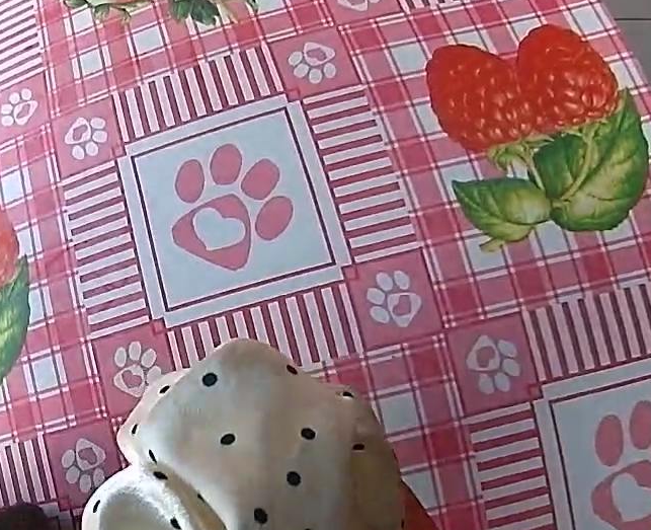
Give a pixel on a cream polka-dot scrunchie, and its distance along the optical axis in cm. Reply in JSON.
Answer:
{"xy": [249, 482], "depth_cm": 8.7}

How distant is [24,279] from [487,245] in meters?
0.173

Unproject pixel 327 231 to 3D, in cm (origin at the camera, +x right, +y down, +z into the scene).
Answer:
(0.1, -1.2, 22.1)

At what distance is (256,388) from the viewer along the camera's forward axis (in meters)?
0.101

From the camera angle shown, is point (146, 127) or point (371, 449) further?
point (146, 127)

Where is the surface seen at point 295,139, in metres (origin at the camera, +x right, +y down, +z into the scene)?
(-0.010, -0.047, 0.231)

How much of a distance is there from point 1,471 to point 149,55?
180mm

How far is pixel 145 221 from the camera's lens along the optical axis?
0.744 feet

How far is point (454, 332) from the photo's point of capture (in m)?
0.209

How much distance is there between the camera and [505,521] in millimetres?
192

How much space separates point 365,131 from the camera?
23.0 centimetres

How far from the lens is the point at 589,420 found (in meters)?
0.198

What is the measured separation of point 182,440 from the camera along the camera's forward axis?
91 mm

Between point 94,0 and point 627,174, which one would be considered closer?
point 627,174

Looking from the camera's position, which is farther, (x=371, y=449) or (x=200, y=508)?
(x=371, y=449)

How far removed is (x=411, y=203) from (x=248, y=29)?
0.320 ft

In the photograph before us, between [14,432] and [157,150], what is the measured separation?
12.2cm

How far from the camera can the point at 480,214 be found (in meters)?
0.219
